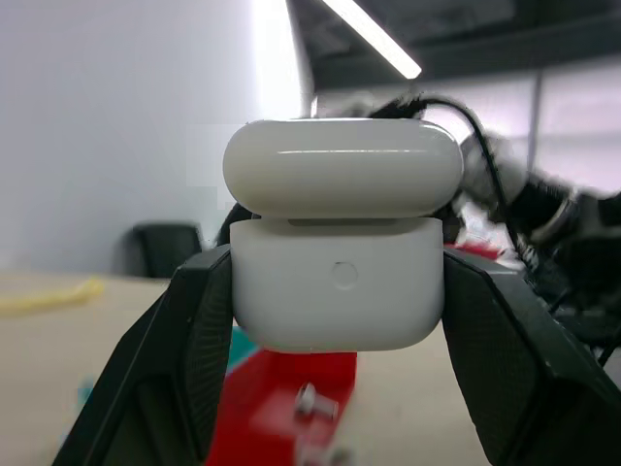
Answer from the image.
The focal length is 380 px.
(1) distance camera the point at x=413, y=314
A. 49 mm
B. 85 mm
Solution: B
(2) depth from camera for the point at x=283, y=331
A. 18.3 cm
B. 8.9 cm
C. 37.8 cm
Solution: B
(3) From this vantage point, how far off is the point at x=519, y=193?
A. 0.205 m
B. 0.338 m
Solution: B
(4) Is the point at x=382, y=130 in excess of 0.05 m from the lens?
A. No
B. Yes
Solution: B
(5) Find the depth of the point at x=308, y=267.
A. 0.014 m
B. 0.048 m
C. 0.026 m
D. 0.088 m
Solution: D
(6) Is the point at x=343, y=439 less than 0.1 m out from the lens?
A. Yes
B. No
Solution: B
